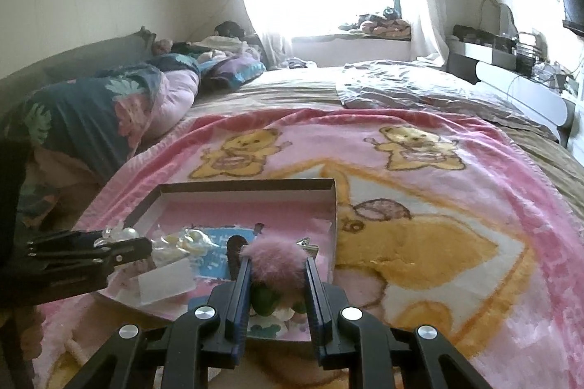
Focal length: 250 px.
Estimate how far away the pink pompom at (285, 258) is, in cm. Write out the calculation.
Actual size ≈ 2.6 cm
Endpoints: (263, 282), (299, 245)
Size in pixels = sqrt((299 - 263)^2 + (282 - 245)^2) = 52 px
Depth = focal length * actual size / size in pixels = 250 * 2.6 / 52 = 12.5 cm
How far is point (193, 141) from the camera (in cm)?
62.4
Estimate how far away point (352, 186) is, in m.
0.381
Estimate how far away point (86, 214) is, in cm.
42.5
